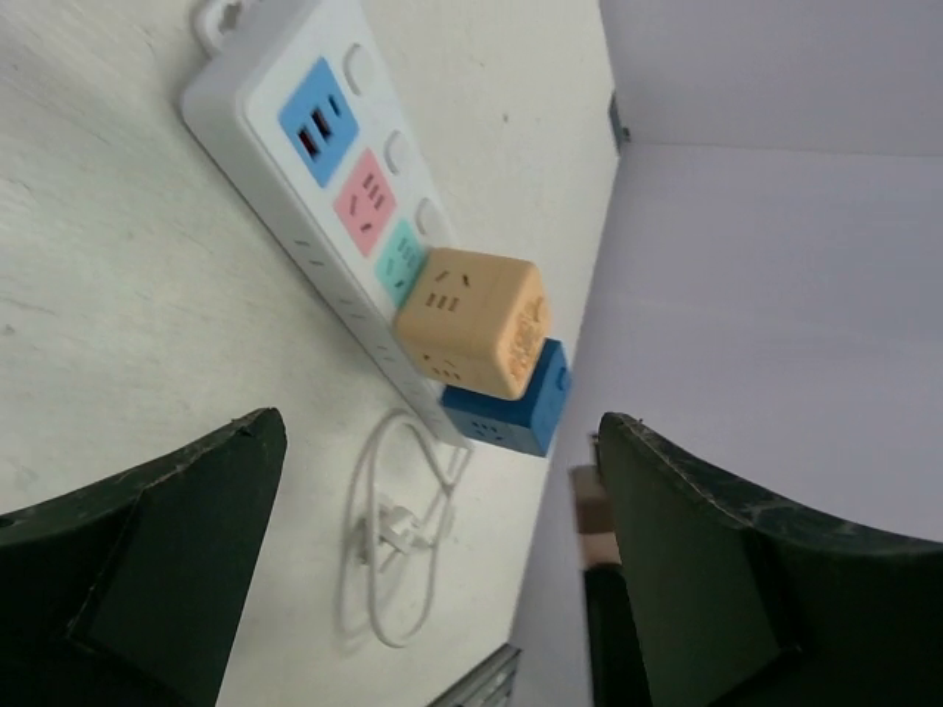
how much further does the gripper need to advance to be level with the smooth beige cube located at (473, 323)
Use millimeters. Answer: 102
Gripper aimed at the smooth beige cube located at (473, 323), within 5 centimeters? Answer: no
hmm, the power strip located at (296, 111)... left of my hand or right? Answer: left
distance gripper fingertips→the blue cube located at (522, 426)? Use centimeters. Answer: 18.9
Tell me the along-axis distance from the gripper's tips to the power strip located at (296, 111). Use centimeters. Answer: 11.2
